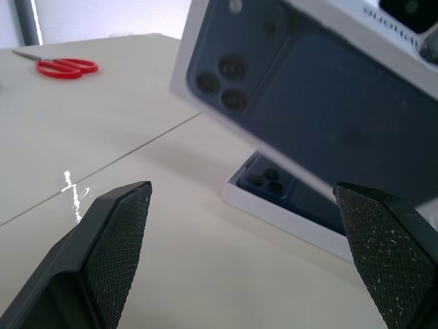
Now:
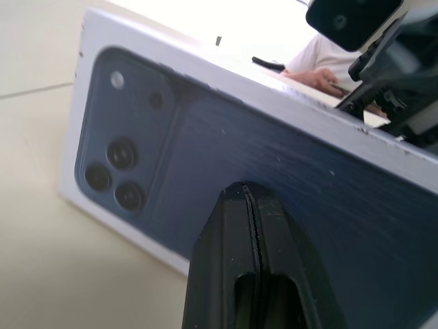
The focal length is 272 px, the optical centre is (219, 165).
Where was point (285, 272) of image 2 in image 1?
on the gripper
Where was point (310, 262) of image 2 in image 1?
on the gripper
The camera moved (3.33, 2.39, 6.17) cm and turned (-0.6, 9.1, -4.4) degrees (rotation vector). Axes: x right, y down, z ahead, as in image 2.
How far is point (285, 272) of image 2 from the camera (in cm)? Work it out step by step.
Same point in image 1: it moves with the camera, so can't triangulate
Depth ≈ 5.7 cm
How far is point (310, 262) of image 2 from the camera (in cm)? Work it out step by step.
Same point in image 1: it moves with the camera, so can't triangulate
Depth ≈ 6.2 cm
